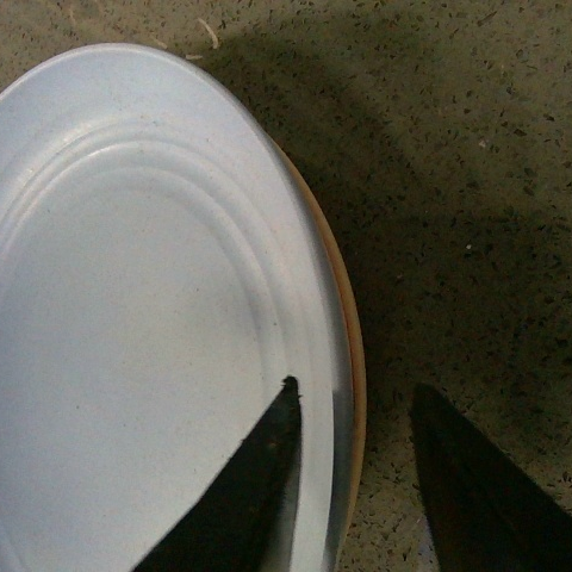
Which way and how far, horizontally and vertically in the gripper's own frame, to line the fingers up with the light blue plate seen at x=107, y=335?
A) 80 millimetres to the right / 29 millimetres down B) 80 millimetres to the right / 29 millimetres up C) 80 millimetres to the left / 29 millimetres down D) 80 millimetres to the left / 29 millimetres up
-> C) 80 millimetres to the left / 29 millimetres down
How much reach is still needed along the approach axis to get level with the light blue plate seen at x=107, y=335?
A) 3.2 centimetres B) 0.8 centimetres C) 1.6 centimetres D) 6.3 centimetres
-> D) 6.3 centimetres
